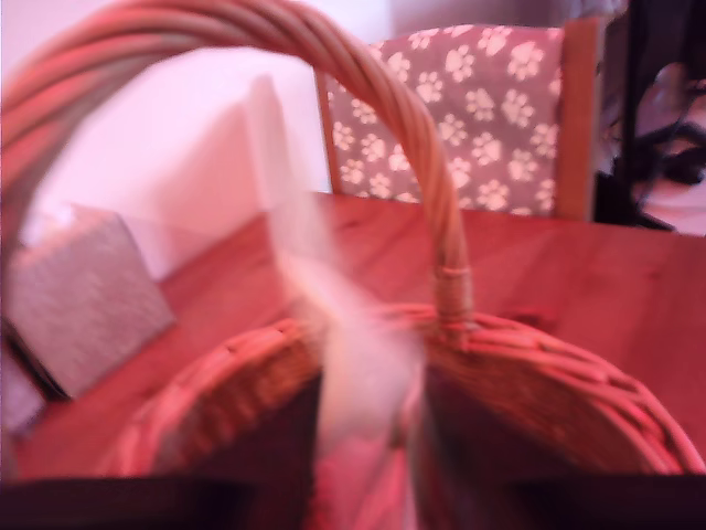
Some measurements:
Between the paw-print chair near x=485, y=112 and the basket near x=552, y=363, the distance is 14.5 inches.
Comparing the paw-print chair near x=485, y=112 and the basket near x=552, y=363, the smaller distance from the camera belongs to the basket.
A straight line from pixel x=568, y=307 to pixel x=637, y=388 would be 9.0 inches long.
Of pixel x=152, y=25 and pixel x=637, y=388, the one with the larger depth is pixel x=637, y=388.
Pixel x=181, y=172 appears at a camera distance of 22.5 inches.
